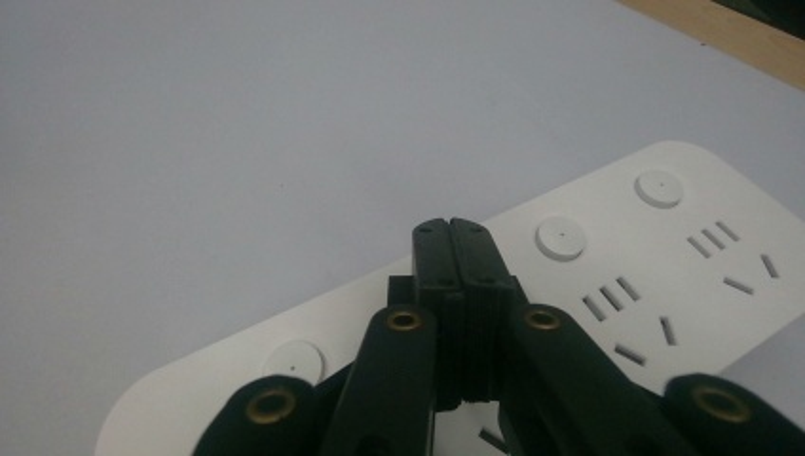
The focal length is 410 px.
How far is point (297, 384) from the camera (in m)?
0.060
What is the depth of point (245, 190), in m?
0.180
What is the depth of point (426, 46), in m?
0.244
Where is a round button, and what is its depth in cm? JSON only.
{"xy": [562, 236], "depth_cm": 12.6}
